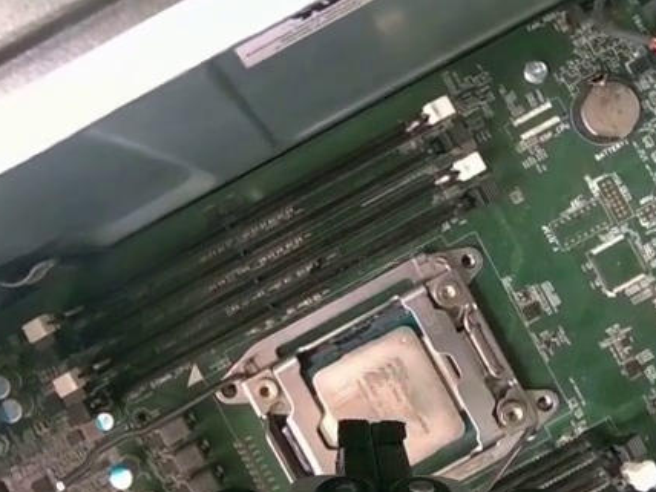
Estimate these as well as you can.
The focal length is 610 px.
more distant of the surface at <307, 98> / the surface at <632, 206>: The surface at <632, 206>
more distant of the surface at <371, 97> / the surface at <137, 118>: The surface at <371, 97>
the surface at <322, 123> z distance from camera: 20.2 cm
